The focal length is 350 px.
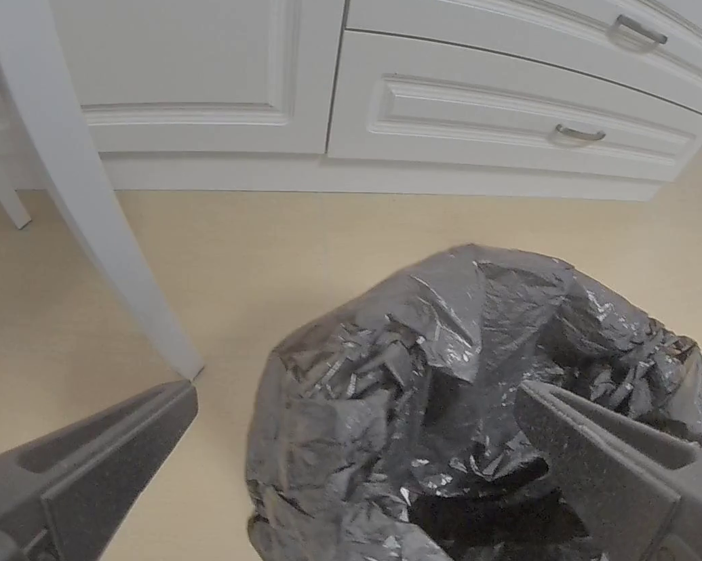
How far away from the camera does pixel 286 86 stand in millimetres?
366

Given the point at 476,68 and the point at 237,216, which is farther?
the point at 237,216

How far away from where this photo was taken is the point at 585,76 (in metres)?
0.38

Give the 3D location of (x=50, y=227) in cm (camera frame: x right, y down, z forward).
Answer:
(-45.1, -6.0, 42.5)

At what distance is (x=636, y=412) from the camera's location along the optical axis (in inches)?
7.09

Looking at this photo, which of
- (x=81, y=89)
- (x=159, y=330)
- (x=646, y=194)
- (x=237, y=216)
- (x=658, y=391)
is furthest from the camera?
(x=646, y=194)

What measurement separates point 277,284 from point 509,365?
30.7cm

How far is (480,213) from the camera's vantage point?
0.57 m

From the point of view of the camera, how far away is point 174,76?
331mm

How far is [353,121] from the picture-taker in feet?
1.38

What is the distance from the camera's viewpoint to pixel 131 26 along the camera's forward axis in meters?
0.27

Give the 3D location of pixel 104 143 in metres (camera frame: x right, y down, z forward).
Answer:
(-0.335, -0.172, 0.389)

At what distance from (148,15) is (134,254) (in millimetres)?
272

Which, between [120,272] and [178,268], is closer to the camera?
[120,272]

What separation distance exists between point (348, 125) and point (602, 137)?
0.43 metres

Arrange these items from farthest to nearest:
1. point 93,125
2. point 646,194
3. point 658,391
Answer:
point 646,194, point 93,125, point 658,391

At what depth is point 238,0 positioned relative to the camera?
0.27m

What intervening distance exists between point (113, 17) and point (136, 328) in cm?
35.1

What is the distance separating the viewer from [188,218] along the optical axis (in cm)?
47.8

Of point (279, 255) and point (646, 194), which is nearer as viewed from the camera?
point (279, 255)

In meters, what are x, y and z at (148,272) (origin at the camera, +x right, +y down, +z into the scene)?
(-0.135, -0.001, 0.217)

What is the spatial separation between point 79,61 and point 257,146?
0.811 ft

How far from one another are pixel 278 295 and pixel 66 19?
16.11 inches
